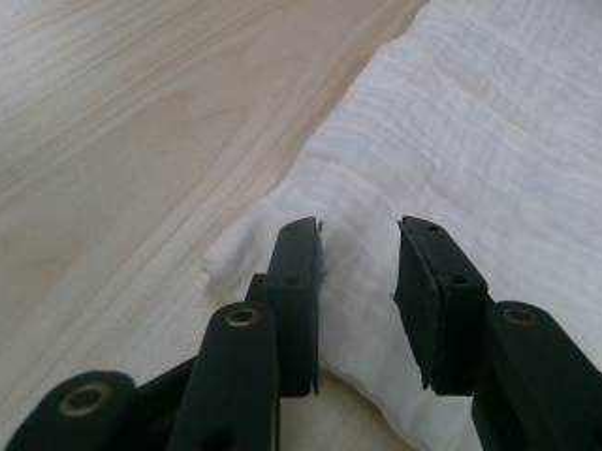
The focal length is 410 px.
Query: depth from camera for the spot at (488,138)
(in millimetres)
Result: 166
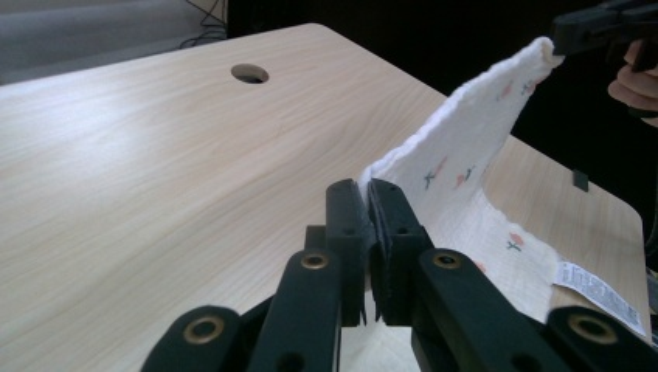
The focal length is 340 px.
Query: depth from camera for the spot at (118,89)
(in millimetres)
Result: 352
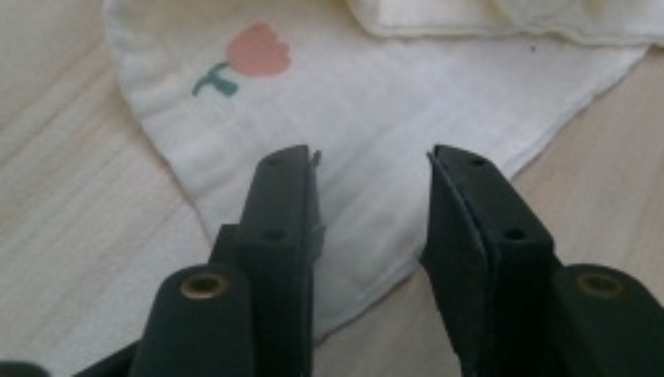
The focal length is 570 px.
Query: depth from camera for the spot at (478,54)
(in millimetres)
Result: 135
